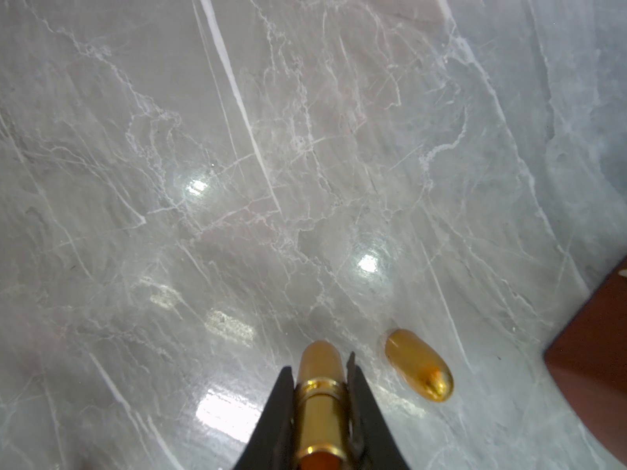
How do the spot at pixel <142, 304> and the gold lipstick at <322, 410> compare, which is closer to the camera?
It looks like the gold lipstick at <322, 410> is nearer.
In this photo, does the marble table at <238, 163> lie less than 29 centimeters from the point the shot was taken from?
Yes
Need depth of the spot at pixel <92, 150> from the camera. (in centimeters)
13.9 centimeters or so.
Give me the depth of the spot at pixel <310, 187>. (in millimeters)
Its depth is about 141 millimeters.
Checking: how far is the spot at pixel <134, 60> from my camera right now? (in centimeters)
Somewhere near 14.2 centimeters.
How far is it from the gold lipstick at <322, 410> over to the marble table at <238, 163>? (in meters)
About 0.113 meters apart.
